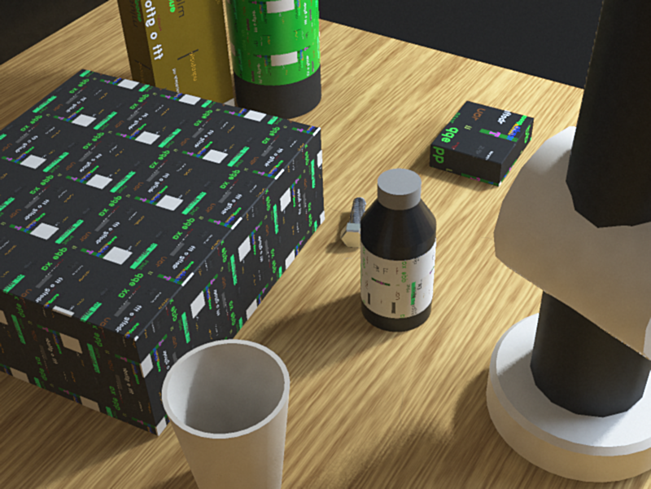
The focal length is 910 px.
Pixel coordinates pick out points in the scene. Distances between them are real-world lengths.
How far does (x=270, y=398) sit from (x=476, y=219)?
11.66 inches

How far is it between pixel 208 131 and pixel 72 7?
1.696ft

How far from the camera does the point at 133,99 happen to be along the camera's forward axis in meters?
0.761

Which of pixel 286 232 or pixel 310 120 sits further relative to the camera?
pixel 310 120

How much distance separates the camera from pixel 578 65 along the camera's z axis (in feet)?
7.939

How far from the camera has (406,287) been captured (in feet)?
2.134

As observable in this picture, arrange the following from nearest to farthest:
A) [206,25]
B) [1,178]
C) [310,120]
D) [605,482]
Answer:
[605,482]
[1,178]
[206,25]
[310,120]

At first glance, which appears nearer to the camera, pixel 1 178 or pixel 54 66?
pixel 1 178

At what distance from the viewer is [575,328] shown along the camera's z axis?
0.532 m

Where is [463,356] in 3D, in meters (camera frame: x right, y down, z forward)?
(0.100, 0.081, 0.660)

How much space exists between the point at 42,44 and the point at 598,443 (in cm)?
77.1

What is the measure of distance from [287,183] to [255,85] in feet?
0.727

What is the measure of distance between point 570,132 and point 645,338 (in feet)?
0.414

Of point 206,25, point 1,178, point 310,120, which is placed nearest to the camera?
point 1,178

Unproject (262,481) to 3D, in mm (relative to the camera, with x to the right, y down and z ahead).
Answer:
(-37, 140, 540)

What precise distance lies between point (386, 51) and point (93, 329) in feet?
1.805

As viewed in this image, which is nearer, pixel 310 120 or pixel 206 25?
pixel 206 25

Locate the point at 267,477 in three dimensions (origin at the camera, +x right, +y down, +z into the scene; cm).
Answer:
(-3.5, 13.8, 54.1)

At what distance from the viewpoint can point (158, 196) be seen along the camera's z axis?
660 millimetres

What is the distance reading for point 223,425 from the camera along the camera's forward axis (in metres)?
0.582

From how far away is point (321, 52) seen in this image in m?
1.004

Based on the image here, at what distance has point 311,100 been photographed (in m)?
0.907

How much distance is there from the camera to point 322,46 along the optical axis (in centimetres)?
101.3
